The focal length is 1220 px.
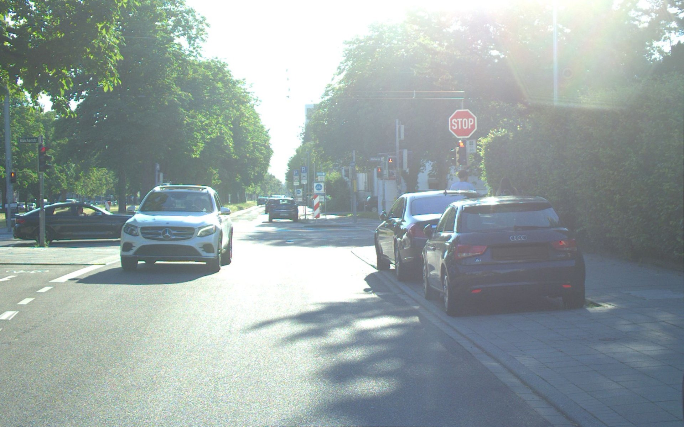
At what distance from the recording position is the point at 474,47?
3736 cm

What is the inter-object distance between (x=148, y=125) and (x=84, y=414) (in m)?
57.5

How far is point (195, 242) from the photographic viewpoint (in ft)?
75.6

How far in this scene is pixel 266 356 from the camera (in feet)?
37.6

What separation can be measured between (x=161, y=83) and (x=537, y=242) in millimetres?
56043

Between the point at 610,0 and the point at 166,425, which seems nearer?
the point at 166,425

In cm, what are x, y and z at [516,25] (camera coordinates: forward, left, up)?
(3371, -488, 503)

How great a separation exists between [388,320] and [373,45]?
6007cm

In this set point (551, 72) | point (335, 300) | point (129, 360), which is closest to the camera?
point (129, 360)

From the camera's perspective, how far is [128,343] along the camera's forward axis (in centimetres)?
1239

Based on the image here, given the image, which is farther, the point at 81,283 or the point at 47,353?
the point at 81,283

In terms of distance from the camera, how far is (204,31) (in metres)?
77.0

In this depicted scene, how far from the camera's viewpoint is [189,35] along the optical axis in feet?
255

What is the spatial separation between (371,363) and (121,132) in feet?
181

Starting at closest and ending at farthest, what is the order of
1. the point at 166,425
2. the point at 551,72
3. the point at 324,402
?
the point at 166,425 < the point at 324,402 < the point at 551,72

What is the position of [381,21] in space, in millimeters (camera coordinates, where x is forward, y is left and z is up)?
(74395, -2505, 11360)

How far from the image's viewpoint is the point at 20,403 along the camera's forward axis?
8.88 meters

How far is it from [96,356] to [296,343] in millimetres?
2049

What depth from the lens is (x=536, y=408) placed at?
865cm

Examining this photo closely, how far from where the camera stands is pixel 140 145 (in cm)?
6475

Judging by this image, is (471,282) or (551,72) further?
(551,72)

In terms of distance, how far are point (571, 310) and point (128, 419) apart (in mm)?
7691

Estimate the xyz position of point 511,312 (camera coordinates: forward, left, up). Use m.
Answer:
(15.16, -2.13, -1.28)
